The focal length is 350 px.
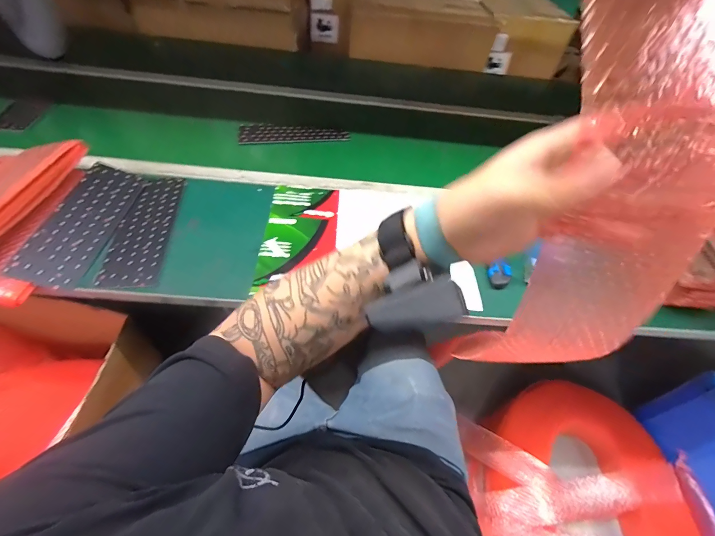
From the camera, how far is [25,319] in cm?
80.9

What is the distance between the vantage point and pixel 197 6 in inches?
44.96

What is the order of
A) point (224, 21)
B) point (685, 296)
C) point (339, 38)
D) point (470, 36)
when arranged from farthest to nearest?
point (339, 38), point (470, 36), point (224, 21), point (685, 296)

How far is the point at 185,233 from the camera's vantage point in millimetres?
617

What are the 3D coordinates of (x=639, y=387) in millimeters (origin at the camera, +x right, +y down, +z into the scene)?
(1125, 478, 1395)

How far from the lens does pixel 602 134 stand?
0.204 metres

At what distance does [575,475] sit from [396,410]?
938 mm

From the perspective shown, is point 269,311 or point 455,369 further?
point 455,369

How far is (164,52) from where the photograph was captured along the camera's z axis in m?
1.102

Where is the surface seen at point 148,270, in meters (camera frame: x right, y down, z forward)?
(-0.352, 0.004, 0.587)

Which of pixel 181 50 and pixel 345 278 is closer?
pixel 345 278

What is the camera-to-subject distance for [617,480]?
1047 mm

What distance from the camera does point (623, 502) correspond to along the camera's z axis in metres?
0.992

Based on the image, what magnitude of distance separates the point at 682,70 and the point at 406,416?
0.503m

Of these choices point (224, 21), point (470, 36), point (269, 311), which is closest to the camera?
point (269, 311)

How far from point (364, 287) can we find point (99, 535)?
0.674 ft

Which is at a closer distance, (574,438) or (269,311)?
(269,311)

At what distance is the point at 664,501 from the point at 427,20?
1692 millimetres

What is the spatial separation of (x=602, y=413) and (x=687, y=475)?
23.8 centimetres

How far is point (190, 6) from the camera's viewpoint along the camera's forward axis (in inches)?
45.28

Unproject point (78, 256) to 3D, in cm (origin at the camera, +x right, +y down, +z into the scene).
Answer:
(-46.4, -1.9, 58.0)

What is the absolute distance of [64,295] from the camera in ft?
1.818

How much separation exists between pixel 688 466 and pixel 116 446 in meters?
1.438
